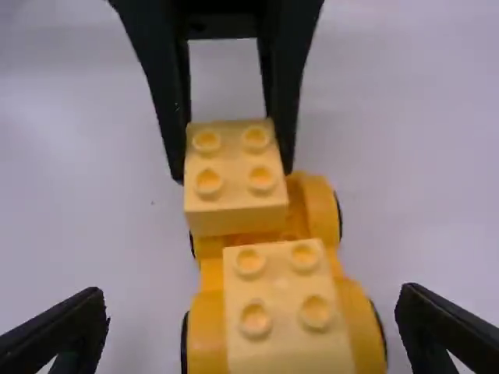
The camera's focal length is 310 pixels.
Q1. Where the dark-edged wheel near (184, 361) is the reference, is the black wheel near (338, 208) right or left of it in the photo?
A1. right

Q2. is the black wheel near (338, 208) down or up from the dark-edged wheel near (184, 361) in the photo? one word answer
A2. up

